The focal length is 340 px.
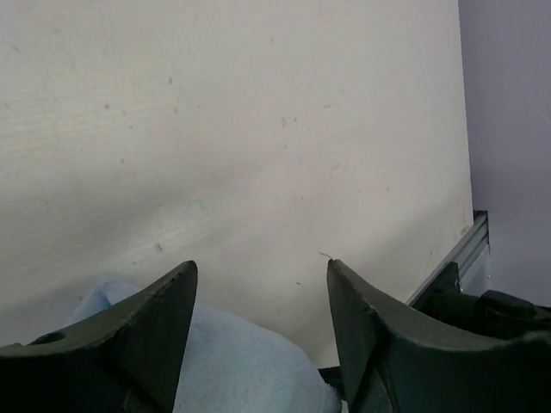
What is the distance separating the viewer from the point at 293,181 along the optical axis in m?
0.292

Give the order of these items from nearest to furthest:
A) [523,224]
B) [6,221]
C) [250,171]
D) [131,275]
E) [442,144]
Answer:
[6,221] < [131,275] < [250,171] < [442,144] < [523,224]

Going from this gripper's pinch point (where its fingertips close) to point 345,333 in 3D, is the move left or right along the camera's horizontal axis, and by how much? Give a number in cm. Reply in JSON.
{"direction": "right", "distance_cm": 3.0}

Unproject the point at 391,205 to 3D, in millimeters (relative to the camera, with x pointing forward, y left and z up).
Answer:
(415, -136, 5)

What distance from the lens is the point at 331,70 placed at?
0.323m

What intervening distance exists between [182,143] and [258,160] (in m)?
0.065

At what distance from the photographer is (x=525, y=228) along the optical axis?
2.123ft

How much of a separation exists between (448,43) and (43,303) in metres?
0.612

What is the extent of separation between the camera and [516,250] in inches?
26.43

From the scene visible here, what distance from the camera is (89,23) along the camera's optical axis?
0.179 metres

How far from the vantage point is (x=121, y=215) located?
194 millimetres

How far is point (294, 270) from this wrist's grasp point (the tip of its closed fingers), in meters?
0.153

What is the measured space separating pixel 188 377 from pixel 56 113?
0.519 ft

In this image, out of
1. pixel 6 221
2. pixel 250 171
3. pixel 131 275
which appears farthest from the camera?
pixel 250 171

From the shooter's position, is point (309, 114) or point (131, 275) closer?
point (131, 275)

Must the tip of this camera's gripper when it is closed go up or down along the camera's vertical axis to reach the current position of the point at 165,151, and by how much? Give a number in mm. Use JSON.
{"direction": "up", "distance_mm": 61}

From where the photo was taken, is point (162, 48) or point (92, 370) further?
point (162, 48)

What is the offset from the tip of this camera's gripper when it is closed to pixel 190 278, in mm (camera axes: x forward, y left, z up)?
(-11, 29, -4)

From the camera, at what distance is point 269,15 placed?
265 millimetres

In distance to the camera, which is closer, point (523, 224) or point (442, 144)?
point (442, 144)

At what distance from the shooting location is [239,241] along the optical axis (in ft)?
0.835

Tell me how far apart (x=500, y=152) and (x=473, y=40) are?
0.694ft

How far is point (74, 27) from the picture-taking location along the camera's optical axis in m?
0.174

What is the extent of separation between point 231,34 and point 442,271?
1.533ft

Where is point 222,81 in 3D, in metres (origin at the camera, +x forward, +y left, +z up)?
(0.238, 0.042, 0.091)

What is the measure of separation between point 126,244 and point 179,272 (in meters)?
0.089

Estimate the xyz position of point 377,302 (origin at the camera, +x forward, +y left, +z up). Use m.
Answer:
(0.095, -0.027, -0.026)
